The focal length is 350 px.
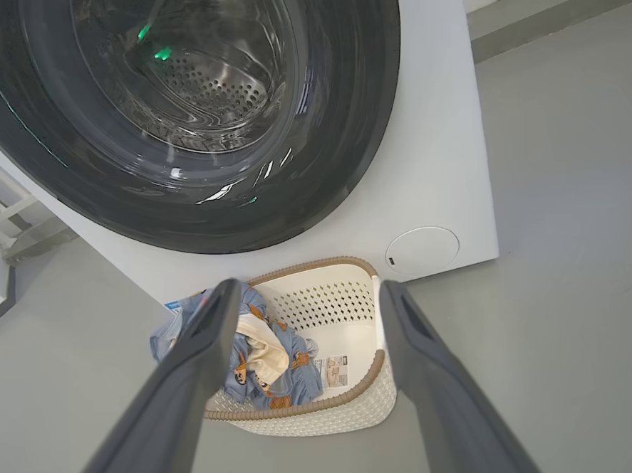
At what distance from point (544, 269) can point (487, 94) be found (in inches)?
22.52

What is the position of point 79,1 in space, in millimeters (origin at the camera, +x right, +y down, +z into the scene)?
(-247, -247, 348)

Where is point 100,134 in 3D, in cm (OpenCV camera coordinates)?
(-27.7, -13.2, 43.8)

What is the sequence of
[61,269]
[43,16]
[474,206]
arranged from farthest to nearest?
[61,269] → [474,206] → [43,16]

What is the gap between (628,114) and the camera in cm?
66.6

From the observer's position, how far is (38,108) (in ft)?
1.294

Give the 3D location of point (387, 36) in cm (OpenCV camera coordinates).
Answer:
(6.5, -18.2, 32.0)

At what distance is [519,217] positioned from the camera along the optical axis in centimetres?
61.4

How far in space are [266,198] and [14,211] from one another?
6.082ft

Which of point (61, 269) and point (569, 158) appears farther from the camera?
point (61, 269)

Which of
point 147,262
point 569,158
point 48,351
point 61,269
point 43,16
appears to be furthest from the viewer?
point 61,269

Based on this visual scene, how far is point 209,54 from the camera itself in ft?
1.324

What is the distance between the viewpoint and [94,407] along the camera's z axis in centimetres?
73.5

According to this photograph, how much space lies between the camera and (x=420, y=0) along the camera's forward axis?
0.325 metres

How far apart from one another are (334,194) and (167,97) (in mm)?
246

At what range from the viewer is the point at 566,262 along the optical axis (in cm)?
52.5

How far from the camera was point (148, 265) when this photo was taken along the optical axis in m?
0.570

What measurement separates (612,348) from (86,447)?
0.873 metres

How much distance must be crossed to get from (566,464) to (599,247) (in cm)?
30.4

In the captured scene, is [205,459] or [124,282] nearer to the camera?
[205,459]

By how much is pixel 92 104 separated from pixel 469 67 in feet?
1.437

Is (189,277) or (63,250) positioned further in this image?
(63,250)

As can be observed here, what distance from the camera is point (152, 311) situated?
2.905 ft
